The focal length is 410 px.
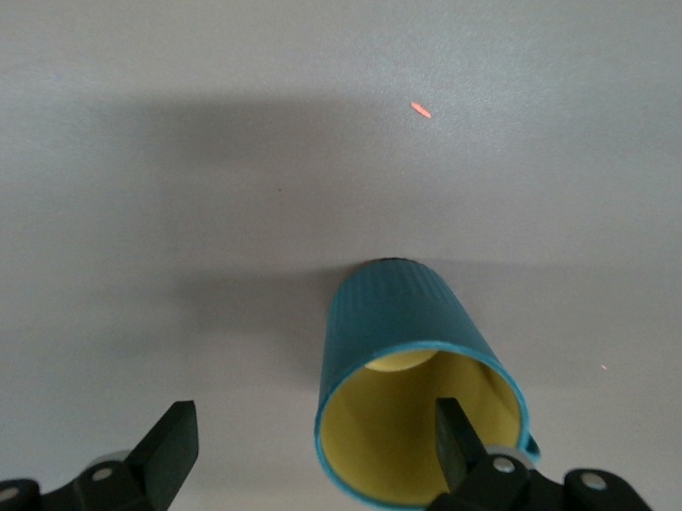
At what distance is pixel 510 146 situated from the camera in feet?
0.688

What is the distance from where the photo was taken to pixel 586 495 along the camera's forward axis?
0.298 ft

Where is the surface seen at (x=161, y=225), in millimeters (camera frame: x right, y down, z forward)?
(-99, -17, 223)

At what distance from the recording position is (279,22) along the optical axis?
19.2 cm

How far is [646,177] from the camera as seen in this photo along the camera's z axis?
215mm

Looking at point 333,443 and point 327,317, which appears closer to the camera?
point 333,443

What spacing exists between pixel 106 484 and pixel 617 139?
0.832 feet

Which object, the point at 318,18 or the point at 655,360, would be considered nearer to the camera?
the point at 318,18

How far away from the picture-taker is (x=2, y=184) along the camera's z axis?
0.707ft

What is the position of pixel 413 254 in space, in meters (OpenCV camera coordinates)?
(0.039, -0.001, 0.229)

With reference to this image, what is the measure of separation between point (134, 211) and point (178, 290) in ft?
0.162

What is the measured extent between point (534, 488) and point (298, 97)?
0.600 ft

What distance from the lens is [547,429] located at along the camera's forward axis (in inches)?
10.51

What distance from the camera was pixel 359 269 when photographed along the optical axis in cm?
23.0

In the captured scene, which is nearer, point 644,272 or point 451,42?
point 451,42

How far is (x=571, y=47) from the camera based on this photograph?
195 millimetres

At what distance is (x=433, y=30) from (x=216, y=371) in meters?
0.222

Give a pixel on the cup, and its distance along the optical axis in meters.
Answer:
[410, 373], 0.245 meters
